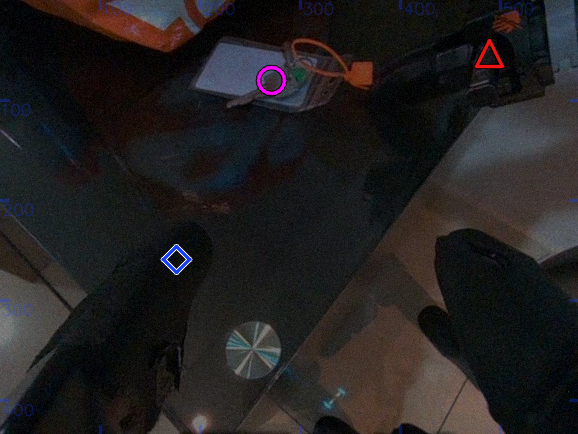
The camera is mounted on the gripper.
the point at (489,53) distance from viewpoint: 8.8in
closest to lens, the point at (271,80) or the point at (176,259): The point at (176,259)
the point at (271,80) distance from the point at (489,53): 5.9in
